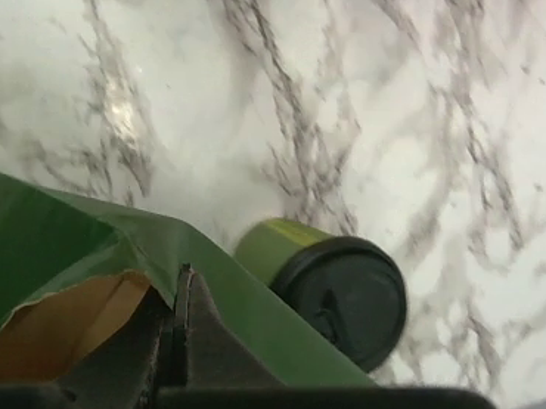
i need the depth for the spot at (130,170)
380 millimeters

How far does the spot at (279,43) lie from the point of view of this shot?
398 millimeters

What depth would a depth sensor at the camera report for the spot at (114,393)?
75 millimeters

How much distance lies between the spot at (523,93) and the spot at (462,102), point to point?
58 millimeters

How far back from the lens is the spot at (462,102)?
467 millimeters

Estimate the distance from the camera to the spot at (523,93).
487 millimeters

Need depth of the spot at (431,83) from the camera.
452 millimeters

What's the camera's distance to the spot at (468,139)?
479 millimeters

